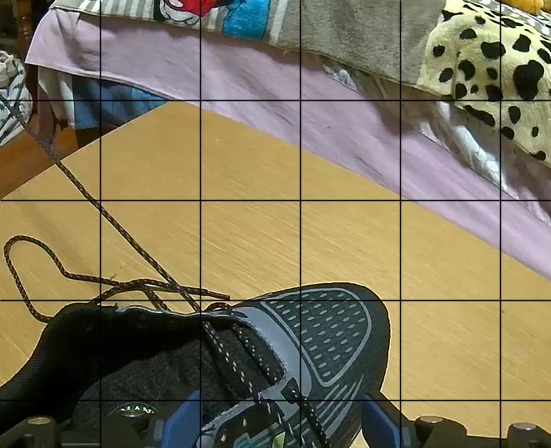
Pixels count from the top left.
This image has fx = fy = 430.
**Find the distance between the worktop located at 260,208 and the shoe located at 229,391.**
Roughly 9 in.

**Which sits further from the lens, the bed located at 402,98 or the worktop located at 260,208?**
I'd go with the bed.

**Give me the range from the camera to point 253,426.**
I'd say 7 in.

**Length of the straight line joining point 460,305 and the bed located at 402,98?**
Straight line: 10 in.

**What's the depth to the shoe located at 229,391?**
Roughly 7 in from the viewpoint.

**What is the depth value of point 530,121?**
I'd estimate 16 in.

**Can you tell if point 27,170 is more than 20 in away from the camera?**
Yes

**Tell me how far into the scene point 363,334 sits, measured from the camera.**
Looks like 9 in.

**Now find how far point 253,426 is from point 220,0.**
I get 21 in.

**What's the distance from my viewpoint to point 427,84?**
About 17 in from the camera.

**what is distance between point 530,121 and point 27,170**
Best guess: 41 in.

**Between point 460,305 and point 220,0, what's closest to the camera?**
Pretty sure it's point 460,305.

